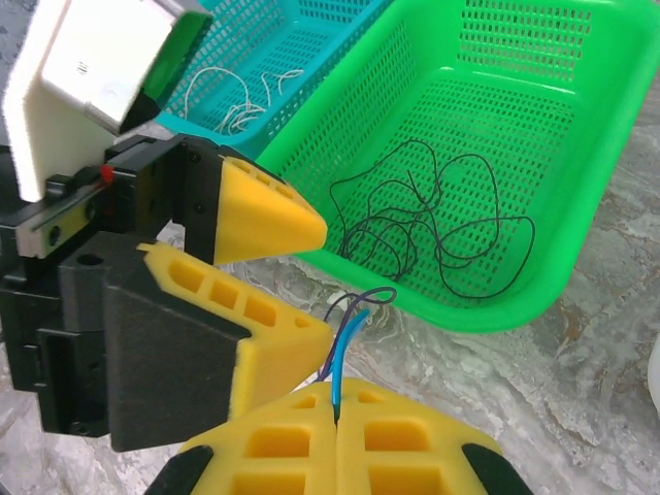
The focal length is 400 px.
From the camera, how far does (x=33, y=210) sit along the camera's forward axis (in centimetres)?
11.6

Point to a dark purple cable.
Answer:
(356, 304)

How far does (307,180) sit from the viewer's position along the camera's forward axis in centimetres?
40.5

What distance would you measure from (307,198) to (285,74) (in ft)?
0.840

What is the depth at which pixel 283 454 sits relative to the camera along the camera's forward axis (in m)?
0.074

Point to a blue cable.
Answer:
(339, 355)

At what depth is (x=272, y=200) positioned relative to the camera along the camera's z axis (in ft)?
0.649

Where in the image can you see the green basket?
[590,155]

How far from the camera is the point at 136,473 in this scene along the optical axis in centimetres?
34.3

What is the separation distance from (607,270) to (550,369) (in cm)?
10.4

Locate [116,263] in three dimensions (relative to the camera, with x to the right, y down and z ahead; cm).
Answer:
(-5.5, 0.4, 10.2)

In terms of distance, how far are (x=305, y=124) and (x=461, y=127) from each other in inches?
7.32

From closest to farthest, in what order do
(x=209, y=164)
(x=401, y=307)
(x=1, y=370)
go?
1. (x=209, y=164)
2. (x=401, y=307)
3. (x=1, y=370)

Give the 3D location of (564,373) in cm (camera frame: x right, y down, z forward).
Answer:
(18.0, 9.7, 30.8)

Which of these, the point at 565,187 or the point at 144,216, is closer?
the point at 144,216

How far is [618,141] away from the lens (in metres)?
0.287

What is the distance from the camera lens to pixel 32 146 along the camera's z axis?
117 millimetres

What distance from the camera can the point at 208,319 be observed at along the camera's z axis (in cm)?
10.2

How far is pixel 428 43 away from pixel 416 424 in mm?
502

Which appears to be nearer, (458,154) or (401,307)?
(401,307)
